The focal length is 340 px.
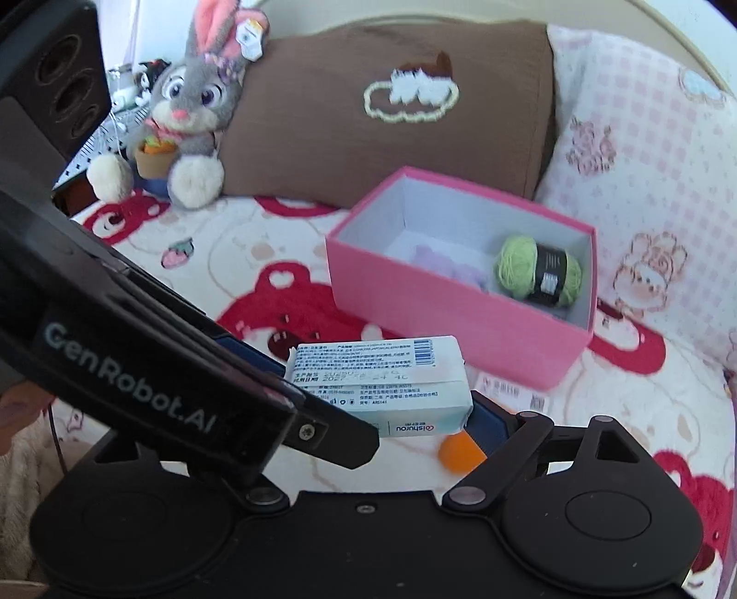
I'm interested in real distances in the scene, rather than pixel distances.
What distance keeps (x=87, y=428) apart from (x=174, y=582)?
1.297ft

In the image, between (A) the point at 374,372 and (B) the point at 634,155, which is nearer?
(A) the point at 374,372

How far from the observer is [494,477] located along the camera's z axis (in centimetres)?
6.0

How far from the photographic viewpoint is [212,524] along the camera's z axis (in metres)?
0.045

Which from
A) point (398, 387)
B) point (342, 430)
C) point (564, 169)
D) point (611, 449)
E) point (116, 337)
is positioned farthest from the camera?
point (564, 169)

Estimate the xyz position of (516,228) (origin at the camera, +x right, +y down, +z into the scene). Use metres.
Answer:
(0.210, -0.126, 0.429)

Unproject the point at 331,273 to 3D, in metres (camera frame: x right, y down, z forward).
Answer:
(-0.037, -0.052, 0.384)

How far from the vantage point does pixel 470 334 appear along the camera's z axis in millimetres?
335

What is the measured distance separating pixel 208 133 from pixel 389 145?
41.7 cm

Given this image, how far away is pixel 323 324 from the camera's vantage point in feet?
1.359

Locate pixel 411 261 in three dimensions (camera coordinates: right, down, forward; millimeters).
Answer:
(65, -79, 465)

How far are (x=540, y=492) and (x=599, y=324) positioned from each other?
0.447 meters

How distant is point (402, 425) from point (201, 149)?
696mm

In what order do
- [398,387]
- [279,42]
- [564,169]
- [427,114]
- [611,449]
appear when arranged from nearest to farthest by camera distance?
[611,449] → [398,387] → [564,169] → [427,114] → [279,42]

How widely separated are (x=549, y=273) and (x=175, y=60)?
155.9 cm

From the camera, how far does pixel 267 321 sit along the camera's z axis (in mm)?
418

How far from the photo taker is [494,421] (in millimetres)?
104

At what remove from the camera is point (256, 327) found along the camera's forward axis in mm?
412

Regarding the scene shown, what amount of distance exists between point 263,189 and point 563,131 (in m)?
0.527

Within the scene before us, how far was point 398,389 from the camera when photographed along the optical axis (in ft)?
0.430

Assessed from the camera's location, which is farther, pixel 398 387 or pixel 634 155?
pixel 634 155

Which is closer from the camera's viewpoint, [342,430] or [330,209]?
[342,430]

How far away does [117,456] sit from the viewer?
0.064m
